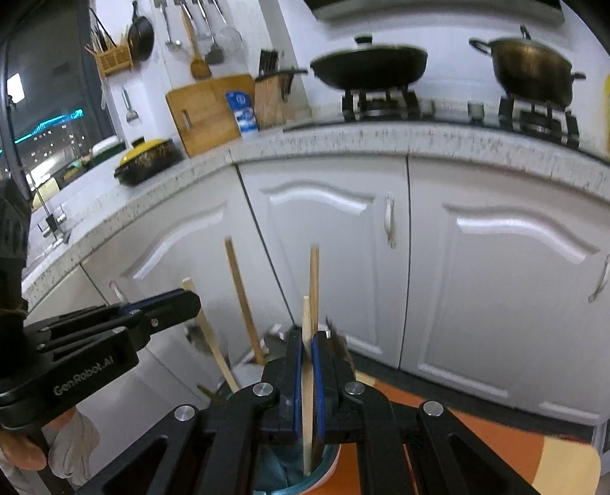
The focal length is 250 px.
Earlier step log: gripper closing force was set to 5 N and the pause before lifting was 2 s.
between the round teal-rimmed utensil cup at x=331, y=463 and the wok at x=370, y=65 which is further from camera The wok
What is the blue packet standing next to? A wooden cutting board
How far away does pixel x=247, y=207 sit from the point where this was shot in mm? 712 millimetres
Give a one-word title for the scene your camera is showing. Kitchen
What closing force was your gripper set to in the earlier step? The gripper closing force was set to 5 N.
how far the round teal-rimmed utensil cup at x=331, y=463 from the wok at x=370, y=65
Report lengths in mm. 685 millimetres
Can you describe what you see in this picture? Black grippers are held over a teal-rimmed container of wooden sticks and utensils, with white cabinets, a pale counter and cookware on a stove behind.
